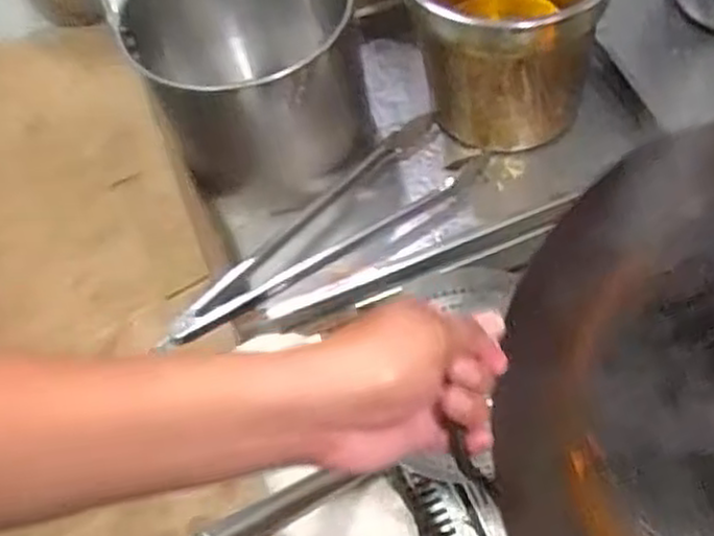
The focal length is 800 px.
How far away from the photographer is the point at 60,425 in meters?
0.424

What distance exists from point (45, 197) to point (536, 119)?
61.25 inches

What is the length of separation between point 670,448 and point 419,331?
0.285 m

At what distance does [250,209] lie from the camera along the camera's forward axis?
0.974 m

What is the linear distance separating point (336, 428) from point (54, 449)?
0.467 ft

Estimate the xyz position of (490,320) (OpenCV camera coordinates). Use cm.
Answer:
(8.0, 3.1, 47.3)

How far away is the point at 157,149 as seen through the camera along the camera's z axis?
202.0 centimetres

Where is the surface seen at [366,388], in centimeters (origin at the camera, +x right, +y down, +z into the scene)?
(0.6, 6.2, 41.1)

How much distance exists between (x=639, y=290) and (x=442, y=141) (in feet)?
1.496

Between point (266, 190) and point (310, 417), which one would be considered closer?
point (310, 417)

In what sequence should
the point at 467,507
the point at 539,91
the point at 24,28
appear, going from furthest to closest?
the point at 24,28, the point at 539,91, the point at 467,507

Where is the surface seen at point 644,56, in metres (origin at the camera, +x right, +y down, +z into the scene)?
(0.375, -0.275, 1.029)

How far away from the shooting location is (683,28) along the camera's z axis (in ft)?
3.412

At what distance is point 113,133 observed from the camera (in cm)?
209.8

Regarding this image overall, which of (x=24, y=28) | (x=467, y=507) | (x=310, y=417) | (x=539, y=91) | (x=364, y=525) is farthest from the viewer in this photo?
(x=24, y=28)

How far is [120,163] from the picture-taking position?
206.3 centimetres

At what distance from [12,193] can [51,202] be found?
11.8 centimetres

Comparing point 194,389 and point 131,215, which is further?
point 131,215

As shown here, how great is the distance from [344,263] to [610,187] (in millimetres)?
384

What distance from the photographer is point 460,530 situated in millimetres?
785

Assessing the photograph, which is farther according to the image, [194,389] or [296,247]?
[296,247]

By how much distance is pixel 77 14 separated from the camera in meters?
2.402

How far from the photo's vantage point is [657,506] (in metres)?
0.573
